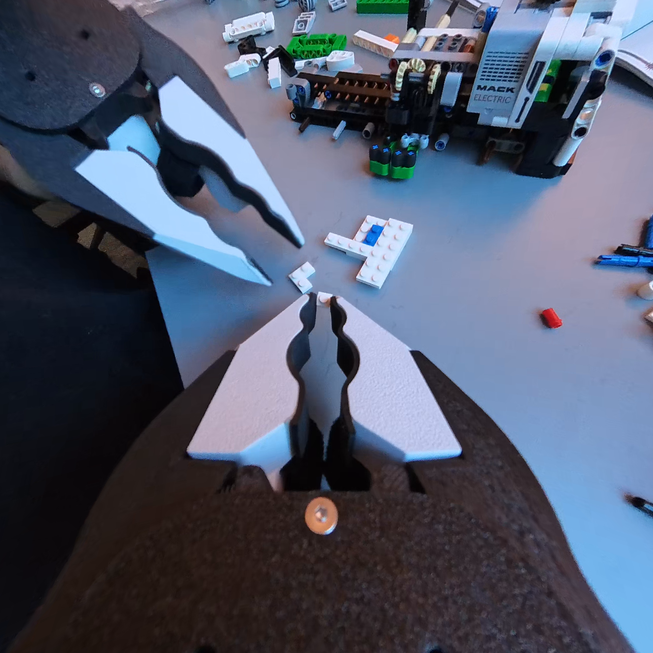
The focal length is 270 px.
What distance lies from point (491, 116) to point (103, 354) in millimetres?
270

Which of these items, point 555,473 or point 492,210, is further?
point 492,210

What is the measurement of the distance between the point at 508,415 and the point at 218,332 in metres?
0.17

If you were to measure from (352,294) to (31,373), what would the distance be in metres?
0.17

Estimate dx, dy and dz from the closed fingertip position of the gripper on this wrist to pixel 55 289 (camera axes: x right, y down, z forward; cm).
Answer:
(-16.2, -0.7, 1.2)

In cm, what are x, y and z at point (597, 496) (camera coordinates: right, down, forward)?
(11.5, 7.2, 11.6)

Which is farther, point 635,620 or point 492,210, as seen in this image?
point 492,210

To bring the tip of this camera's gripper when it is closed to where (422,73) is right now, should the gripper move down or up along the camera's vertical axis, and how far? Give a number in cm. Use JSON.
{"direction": "up", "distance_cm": 13.2}

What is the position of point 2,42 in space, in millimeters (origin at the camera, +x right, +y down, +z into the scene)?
(-132, -116, 112)

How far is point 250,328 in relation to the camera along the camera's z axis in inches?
6.95

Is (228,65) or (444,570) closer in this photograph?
(444,570)

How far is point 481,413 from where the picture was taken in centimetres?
7.3

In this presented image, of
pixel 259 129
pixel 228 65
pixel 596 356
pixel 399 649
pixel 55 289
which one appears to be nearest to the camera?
pixel 399 649

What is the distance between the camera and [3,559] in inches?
4.33

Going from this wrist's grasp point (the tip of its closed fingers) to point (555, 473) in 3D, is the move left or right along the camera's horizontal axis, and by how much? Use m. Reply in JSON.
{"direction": "right", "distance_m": 0.103}

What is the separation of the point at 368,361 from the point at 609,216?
0.592 ft

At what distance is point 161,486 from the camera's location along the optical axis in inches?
2.27

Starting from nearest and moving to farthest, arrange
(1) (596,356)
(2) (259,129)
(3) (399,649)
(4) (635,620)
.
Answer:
(3) (399,649) → (4) (635,620) → (1) (596,356) → (2) (259,129)

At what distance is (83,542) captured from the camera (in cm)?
5.0

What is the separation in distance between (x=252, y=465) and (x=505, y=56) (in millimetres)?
215

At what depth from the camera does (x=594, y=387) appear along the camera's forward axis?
130 millimetres

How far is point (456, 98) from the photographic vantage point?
169 millimetres

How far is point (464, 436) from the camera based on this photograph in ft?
0.22

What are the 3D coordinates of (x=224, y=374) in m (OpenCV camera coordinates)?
(-0.032, 0.015, 0.086)

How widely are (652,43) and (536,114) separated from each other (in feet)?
0.44

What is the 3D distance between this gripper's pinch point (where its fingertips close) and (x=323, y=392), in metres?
0.05

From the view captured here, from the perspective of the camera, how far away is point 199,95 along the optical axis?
143mm
